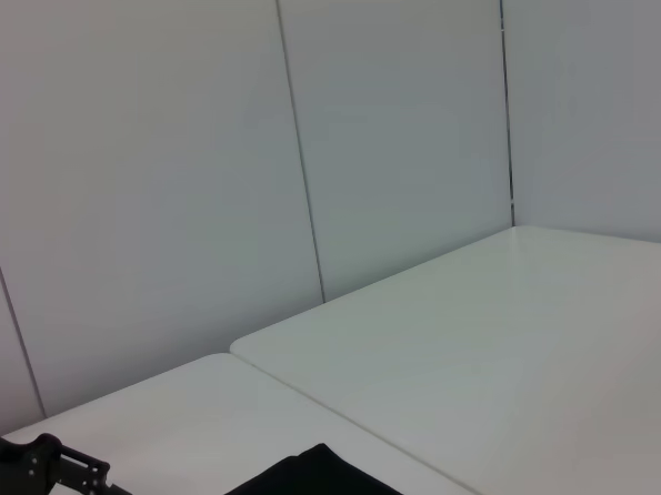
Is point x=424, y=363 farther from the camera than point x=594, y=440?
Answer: Yes
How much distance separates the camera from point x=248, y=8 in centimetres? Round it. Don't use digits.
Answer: Eighty-four centimetres
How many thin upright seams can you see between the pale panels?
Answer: Three seams
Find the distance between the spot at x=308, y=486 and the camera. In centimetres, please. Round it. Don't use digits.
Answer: Fifty-four centimetres
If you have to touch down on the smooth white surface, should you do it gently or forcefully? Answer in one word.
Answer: Gently
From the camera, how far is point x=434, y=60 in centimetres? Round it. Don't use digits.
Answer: One hundred one centimetres
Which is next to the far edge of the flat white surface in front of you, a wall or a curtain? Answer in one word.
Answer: Wall
